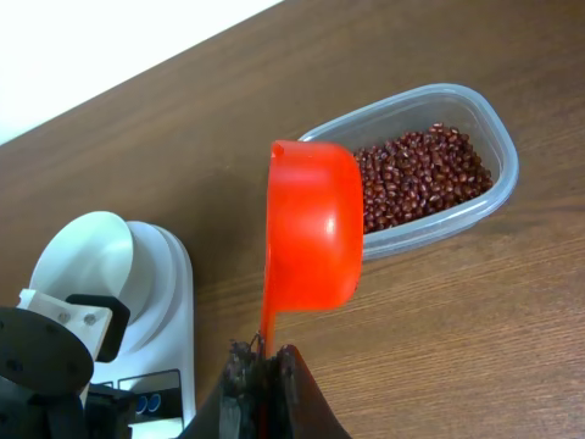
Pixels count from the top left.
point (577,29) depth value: 14.8 inches.
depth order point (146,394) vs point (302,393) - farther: Point (146,394).
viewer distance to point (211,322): 14.7 inches.
